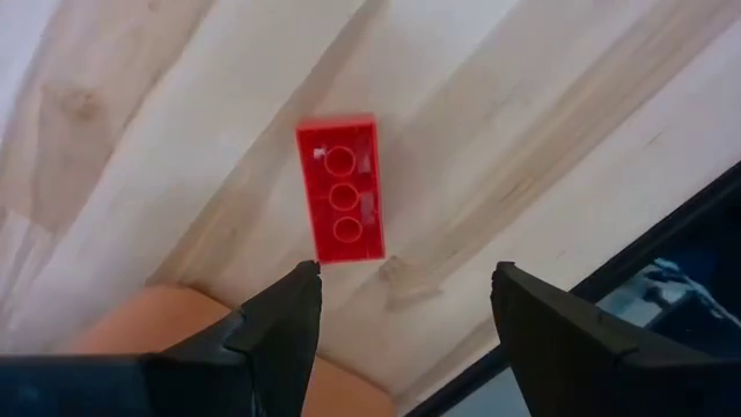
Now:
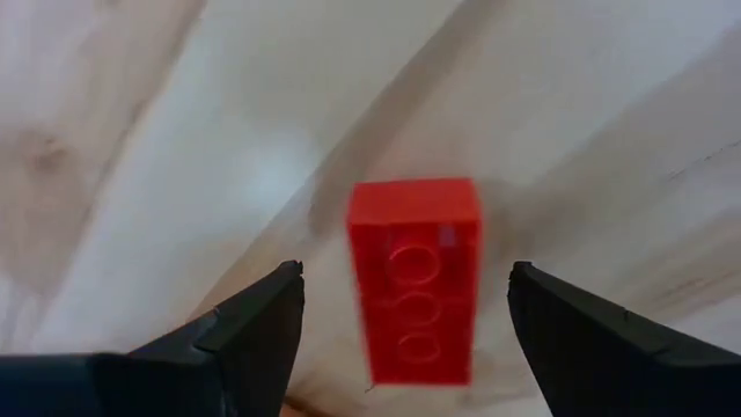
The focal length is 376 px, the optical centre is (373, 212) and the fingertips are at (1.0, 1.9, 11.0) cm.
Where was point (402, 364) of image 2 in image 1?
[337, 243]
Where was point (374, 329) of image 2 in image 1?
[317, 215]
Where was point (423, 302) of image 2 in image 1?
[347, 191]
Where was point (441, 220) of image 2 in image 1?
[356, 124]
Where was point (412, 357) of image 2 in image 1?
[344, 237]
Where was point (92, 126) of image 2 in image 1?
[122, 86]
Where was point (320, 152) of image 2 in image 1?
[278, 103]
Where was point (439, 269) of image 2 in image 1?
[356, 164]
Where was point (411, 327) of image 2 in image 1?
[341, 211]
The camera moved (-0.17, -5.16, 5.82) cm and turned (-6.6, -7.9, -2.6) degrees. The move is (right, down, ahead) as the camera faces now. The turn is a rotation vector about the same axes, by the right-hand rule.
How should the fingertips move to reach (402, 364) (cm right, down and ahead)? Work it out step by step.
Same point in image 1: (337, 243)
Lens distortion: small
Without the rotation = (337, 243) rotated by (6.6, 7.9, 2.6) degrees = (389, 199)
Disparity in y = 199 − 364 = -165 px
Pixels from centre = 199 − 212 = -13 px
Depth = (focal length × move down − pixels from centre × move ahead) ÷ disparity = (376 × (-5.16) − (-13) × 5.82) ÷ (-165) = (-1940.16 − (-75.66)) ÷ (-165) = -1864.5 ÷ (-165) = 11.3 cm
Right of the camera = (x − centre x) × depth ÷ focal length = (402 − 373) × 11.3 ÷ 376 = 0.9 cm
Down from the camera = (y − centre y) × depth ÷ focal length = (364 − 212) × 11.3 ÷ 376 = 4.6 cm
From the fingertips = (right, down, depth) − fingertips = (0.9, 4.6, 11.3) − (1.0, 1.9, 11.0) = (-0.1, 2.7, 0.3) cm
Would closing now pinch that exact spot? no
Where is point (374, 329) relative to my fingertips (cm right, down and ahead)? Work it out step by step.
Same point in image 1: (317, 215)
Lens distortion: small
Without the rotation = (317, 215) rotated by (6.6, 7.9, 2.6) degrees = (370, 170)
Disparity in y = 170 − 329 = -159 px
Pixels from centre = 170 − 212 = -42 px
Depth = (focal length × move down − pixels from centre × move ahead) ÷ disparity = (376 × (-5.16) − (-42) × 5.82) ÷ (-159) = (-1940.16 − (-244.44)) ÷ (-159) = -1695.72 ÷ (-159) = 10.7 cm
Right of the camera = (x − centre x) × depth ÷ focal length = (374 − 373) × 10.7 ÷ 376 = 0.0 cm
Down from the camera = (y − centre y) × depth ÷ focal length = (329 − 212) × 10.7 ÷ 376 = 3.3 cm
From the fingertips = (right, down, depth) − fingertips = (0.0, 3.3, 10.7) − (1.0, 1.9, 11.0) = (-1.0, 1.4, -0.3) cm
Would closing now pinch that exact spot? maybe
